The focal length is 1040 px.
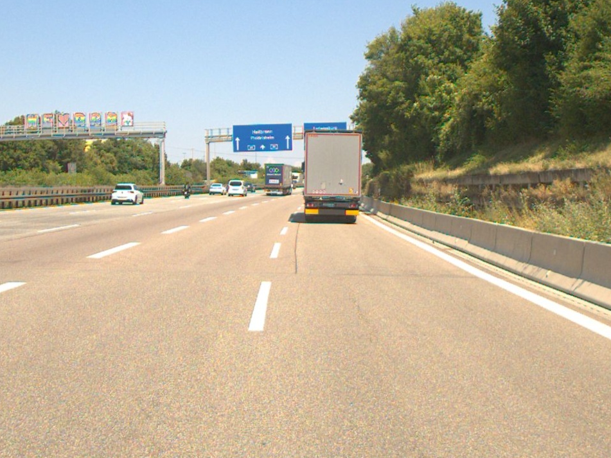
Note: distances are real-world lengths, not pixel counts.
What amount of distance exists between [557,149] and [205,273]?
1366 centimetres

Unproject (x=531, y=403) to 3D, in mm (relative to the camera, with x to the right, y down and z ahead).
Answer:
(1679, 1239, 7875)

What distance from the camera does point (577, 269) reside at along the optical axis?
656 inches

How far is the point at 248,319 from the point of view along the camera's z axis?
41.2ft

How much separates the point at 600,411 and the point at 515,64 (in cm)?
2817

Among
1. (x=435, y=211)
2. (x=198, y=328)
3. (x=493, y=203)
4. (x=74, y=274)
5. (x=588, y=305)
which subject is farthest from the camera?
(x=435, y=211)

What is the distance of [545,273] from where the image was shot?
60.0ft

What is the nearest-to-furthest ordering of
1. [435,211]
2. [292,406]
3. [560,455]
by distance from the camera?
[560,455] < [292,406] < [435,211]

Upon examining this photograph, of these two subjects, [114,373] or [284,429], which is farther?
[114,373]

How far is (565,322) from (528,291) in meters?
4.01

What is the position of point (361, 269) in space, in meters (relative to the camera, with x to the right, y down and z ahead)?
(1.09, 0.76, 20.61)

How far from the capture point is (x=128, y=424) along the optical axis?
6.92m

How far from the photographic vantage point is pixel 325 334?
11305 millimetres

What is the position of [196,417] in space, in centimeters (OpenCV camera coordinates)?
(-75, 123, 712)

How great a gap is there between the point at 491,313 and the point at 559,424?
21.4ft

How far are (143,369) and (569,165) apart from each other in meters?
16.2

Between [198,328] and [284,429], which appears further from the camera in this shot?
[198,328]

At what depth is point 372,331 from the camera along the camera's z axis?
11.7 m

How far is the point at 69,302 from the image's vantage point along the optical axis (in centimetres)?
1400

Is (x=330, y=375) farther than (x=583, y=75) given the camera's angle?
No

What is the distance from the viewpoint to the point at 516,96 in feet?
112

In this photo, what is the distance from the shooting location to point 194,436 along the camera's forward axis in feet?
22.0

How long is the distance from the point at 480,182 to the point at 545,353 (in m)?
24.0
